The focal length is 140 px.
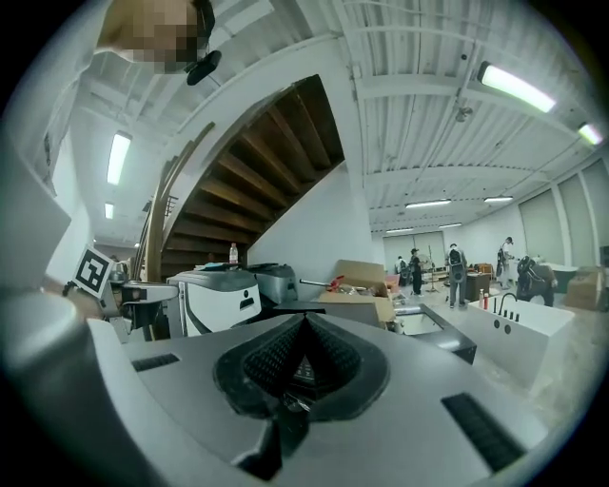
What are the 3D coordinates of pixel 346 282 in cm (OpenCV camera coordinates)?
(46.9, 45.7, 155.4)

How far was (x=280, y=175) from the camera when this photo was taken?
4.921 ft

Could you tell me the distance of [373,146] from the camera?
1.668m

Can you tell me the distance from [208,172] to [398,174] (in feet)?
9.190

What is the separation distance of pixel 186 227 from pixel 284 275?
1164 millimetres

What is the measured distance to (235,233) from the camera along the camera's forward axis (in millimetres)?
1895

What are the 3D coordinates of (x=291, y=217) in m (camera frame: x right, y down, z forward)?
(-0.195, -0.362, 2.037)

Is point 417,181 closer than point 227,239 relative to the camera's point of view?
No

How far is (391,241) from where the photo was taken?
4.388 meters

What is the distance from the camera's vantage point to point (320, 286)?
181.2 cm

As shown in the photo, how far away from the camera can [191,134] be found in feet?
3.178

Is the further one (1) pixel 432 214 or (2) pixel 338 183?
(1) pixel 432 214

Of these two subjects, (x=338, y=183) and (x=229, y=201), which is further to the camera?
(x=338, y=183)

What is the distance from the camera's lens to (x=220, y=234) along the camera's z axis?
1655 millimetres

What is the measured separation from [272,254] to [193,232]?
3.563 feet

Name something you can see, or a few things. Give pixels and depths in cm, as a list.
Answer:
- dark wooden staircase (257, 182): 139.1 cm

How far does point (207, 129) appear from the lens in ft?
3.133

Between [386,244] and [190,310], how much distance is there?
5.071 metres
